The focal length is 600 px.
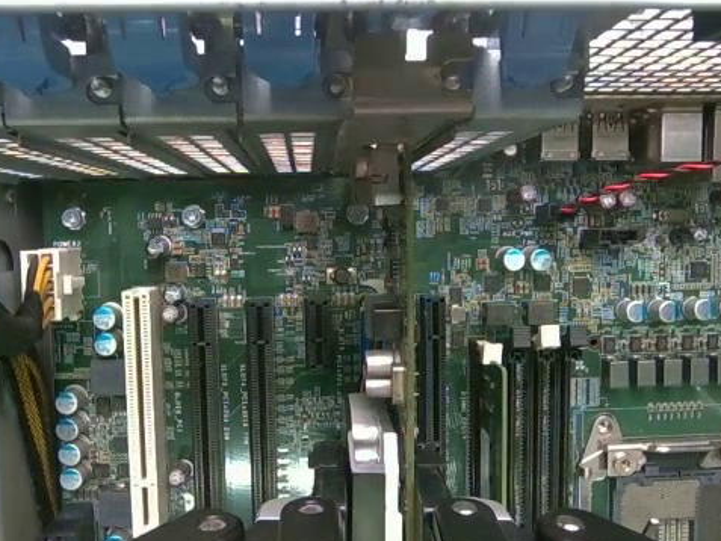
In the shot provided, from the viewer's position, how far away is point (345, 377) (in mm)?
219

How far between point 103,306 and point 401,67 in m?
0.15

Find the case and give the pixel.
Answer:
(383, 176)

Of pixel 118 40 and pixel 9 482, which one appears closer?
pixel 118 40

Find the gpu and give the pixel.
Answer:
(381,417)

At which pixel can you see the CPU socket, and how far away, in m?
(677, 485), 0.231 m

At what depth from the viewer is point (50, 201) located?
20.6 cm

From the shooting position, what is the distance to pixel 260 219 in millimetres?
213

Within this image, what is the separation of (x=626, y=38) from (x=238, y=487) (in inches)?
7.41

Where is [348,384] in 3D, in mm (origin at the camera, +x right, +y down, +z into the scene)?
(-5, 42, 219)

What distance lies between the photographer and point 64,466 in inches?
8.20

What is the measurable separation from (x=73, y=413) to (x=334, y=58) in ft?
0.55

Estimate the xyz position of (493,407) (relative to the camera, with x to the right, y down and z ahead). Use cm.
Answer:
(4.6, 4.8, 20.8)

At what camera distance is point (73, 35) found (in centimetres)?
9.6

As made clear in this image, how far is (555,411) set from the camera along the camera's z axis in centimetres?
22.5

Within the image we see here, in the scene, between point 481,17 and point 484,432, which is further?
point 484,432

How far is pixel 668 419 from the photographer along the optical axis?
9.07 inches

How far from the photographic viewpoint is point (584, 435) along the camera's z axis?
8.98 inches

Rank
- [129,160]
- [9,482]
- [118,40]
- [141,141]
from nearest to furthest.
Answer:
[118,40], [141,141], [129,160], [9,482]

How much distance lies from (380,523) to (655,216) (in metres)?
0.16
